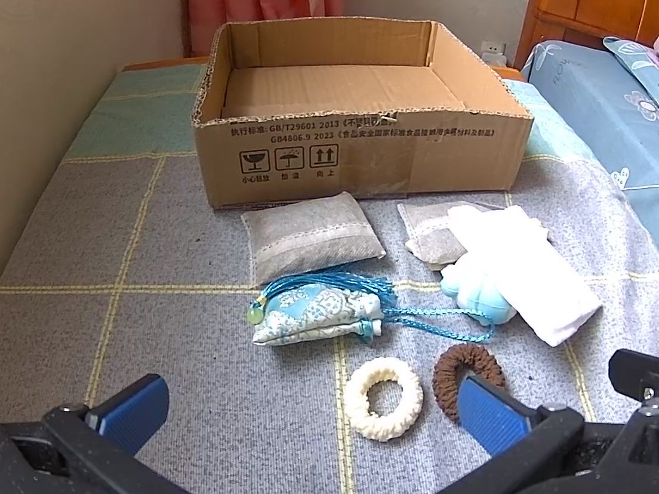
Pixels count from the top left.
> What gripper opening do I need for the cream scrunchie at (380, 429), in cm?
about 4.3 centimetres
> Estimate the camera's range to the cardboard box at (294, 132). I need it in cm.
about 29.3 centimetres
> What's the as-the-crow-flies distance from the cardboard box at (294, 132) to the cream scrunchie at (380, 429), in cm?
about 19.7 centimetres
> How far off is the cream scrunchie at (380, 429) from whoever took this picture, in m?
about 0.218 metres
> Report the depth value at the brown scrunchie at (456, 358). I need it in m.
about 0.242 metres
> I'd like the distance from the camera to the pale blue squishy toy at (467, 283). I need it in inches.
about 10.1 inches
